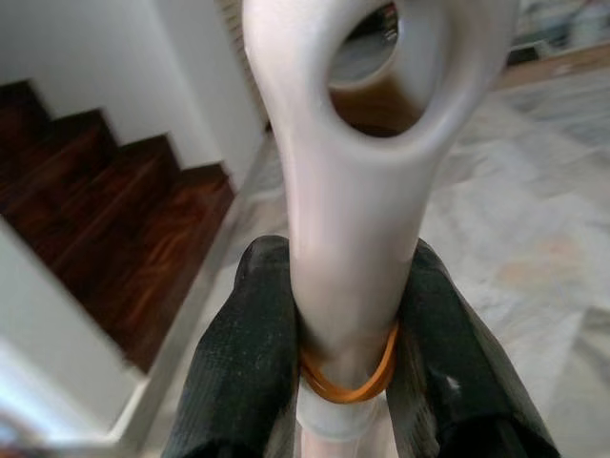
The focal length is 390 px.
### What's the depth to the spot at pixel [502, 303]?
968mm.

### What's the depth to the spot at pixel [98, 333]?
864mm.

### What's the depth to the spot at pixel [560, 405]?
781mm.

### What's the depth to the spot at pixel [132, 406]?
910mm.

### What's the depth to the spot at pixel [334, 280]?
61mm.

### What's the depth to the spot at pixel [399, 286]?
65mm.

